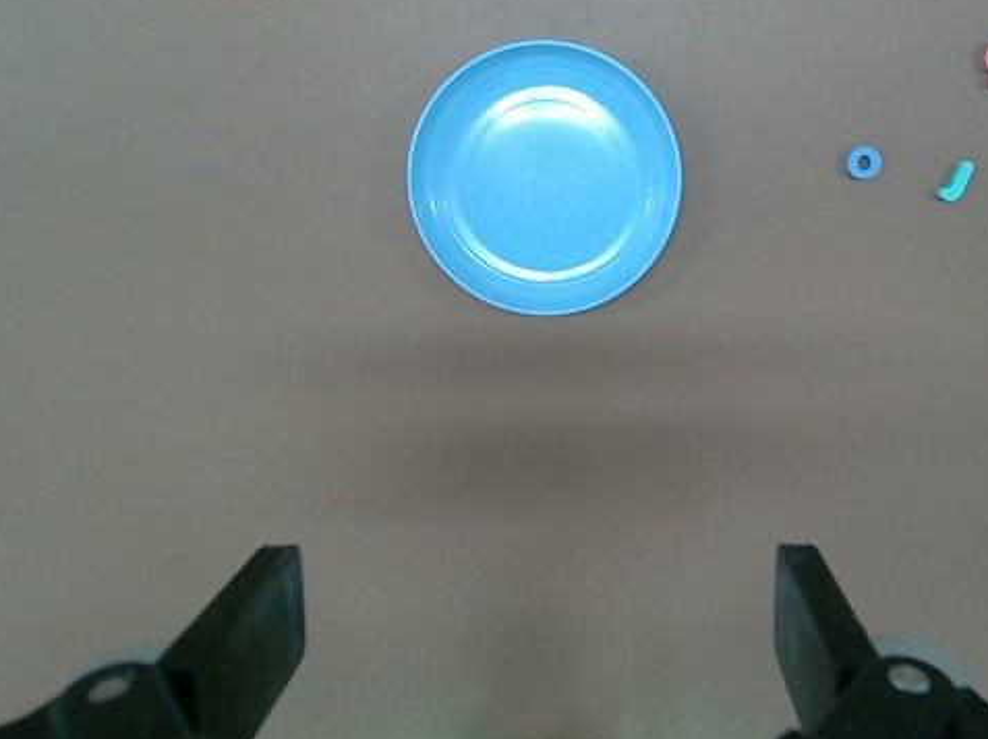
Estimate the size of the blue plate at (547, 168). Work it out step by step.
Real size ≈ 19.5 cm
Opposite edges: (544, 42), (544, 313)
Apparent size = 313 - 42 = 271 px
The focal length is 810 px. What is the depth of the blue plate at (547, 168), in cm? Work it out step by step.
Depth = focal length × real size / apparent size = 810 × 19.5 / 271 = 58.3 cm
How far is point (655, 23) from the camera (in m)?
0.58
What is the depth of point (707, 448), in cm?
62.9
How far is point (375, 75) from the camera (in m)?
0.59
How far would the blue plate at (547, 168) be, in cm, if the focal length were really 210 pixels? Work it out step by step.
Depth = focal length × real size / apparent size = 210 × 19.5 / 271 = 15.1 cm
